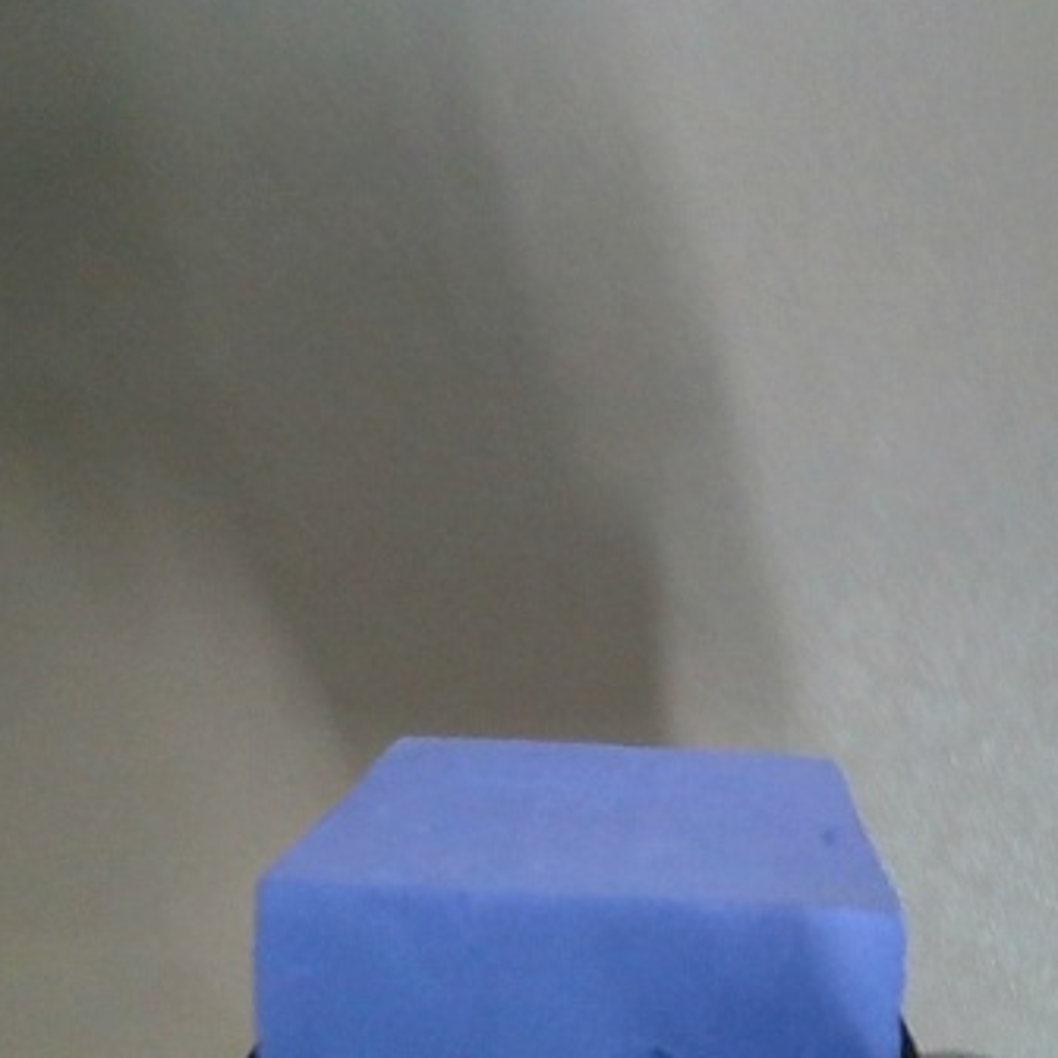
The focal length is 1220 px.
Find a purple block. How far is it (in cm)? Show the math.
Position in the image: (580, 990)
Opposite edges: (259, 1013), (898, 1013)
Apparent size = 898 - 259 = 639 px
Actual size: about 5.8 cm
Depth = focal length * actual size / apparent size = 1220 * 5.8 / 639 = 11.1 cm
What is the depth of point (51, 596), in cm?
23.7
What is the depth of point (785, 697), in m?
0.238
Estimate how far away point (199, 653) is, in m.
0.238
